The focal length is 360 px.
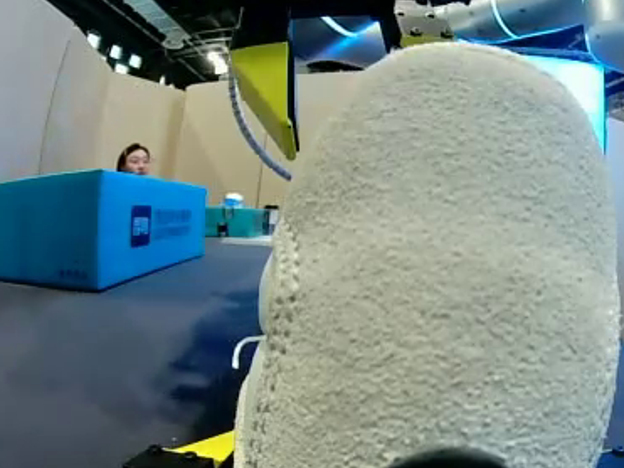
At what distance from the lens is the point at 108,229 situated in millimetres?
387

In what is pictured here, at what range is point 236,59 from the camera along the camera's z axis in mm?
133

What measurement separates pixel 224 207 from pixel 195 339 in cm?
169.3

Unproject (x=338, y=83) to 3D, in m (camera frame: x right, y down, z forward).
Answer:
(0.142, -1.072, 2.371)

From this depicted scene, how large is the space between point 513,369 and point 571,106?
0.170ft

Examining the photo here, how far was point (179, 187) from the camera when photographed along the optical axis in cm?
59.0

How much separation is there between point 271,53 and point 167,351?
202mm

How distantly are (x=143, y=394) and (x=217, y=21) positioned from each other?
5656 millimetres

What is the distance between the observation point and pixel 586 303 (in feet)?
0.141

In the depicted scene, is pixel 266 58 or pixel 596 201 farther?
pixel 266 58

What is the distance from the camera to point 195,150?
8.805ft

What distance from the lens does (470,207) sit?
50 millimetres

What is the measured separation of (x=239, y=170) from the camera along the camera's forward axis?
101.83 inches

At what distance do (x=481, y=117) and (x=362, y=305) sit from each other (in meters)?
0.037

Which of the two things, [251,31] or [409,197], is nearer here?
[409,197]

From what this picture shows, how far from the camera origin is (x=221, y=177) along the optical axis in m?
2.622

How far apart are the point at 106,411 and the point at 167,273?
0.379 meters

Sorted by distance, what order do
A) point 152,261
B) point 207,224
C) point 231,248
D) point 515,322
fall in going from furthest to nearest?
point 207,224, point 231,248, point 152,261, point 515,322

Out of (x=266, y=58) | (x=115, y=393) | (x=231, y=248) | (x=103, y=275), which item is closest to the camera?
(x=266, y=58)

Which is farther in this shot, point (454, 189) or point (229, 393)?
point (229, 393)

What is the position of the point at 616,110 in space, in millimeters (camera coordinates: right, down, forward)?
(3203, -1611, 2726)

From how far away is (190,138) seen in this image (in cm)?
269.8

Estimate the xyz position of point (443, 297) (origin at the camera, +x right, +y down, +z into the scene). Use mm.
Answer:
(18, 9, 47)
